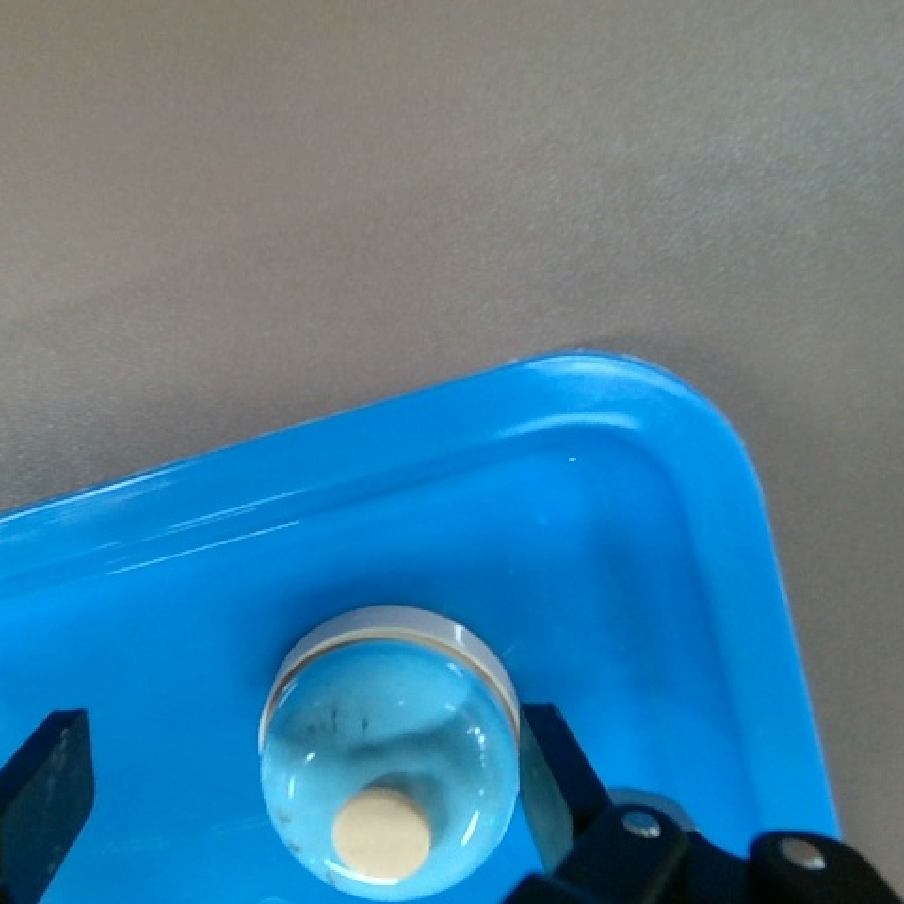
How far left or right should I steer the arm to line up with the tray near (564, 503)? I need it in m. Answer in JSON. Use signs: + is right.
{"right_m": 0.060}
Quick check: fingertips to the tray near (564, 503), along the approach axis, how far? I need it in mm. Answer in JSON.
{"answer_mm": 11}
